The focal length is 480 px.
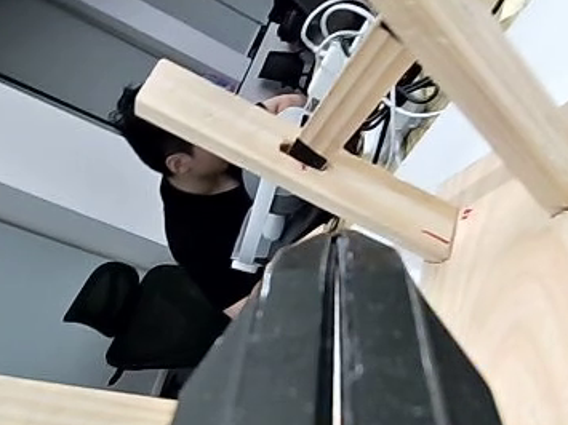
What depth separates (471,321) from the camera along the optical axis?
23.4 centimetres

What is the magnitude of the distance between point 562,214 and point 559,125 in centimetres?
3.9

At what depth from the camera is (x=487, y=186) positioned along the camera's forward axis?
10.51 inches

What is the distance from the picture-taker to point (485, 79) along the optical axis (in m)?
0.178

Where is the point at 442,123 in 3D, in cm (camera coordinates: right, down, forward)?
(14.5, -8.1, 43.1)

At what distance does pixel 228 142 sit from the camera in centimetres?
28.0

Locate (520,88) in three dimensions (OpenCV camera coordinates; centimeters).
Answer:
(9.7, -5.1, 19.0)

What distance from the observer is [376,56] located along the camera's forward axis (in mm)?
215

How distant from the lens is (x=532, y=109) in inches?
7.51

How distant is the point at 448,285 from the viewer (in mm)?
265

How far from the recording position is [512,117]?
0.604 feet

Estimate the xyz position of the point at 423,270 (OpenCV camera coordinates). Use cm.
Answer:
(8.7, 3.7, 29.5)

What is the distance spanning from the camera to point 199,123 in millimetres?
281
